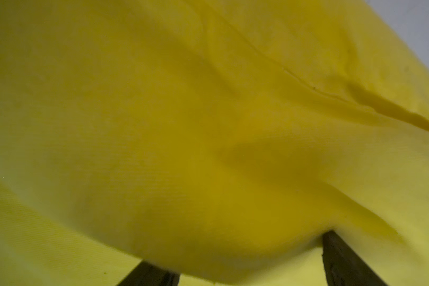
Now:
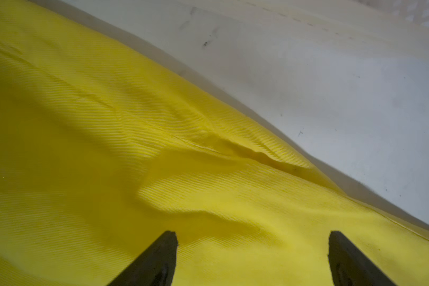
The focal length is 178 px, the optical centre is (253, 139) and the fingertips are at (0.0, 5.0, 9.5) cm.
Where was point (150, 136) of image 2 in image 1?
[249, 65]
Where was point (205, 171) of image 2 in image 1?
[343, 131]
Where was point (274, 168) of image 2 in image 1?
out of view
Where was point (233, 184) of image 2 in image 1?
[394, 157]
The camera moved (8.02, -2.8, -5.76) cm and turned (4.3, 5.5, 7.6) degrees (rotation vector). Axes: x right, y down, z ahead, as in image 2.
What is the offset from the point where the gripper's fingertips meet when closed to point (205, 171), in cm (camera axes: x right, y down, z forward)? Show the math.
Same point in image 1: (343, 131)
Lens distortion: small
With the camera's turn undone = (343, 131) rotated by (-4.3, -5.5, -7.6) degrees = (321, 134)
Disparity in x = 321 - 205 = 116 px
Pixels from centre = 321 - 253 = 68 px
Depth = (focal length * move right - pixels from centre * move ahead) / disparity = (178 * 8.02 - 68 * (-5.76)) / 116 = (1427.56 - (-391.68)) / 116 = 1819.24 / 116 = 15.7 cm
Right of the camera ≈ -4.2 cm
Down from the camera ≈ 2.6 cm
Offset = (right, down, depth) - fingertips = (-4.2, 2.6, 15.7) - (0.0, 5.0, 9.5) = (-4.2, -2.4, 6.2) cm
If I closed now, would that point be between the fingertips? no
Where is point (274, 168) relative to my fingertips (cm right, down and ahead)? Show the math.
Same point in image 1: out of view, so can't triangulate
Estimated depth ≈ 16.5 cm
Right of the camera ≈ 2.0 cm
Down from the camera ≈ 2.5 cm
Offset = (right, down, depth) - fingertips = (2.0, 2.5, 16.5) - (0.0, 5.0, 9.5) = (2.0, -2.5, 7.0) cm
If I closed now, would that point be between the fingertips? no
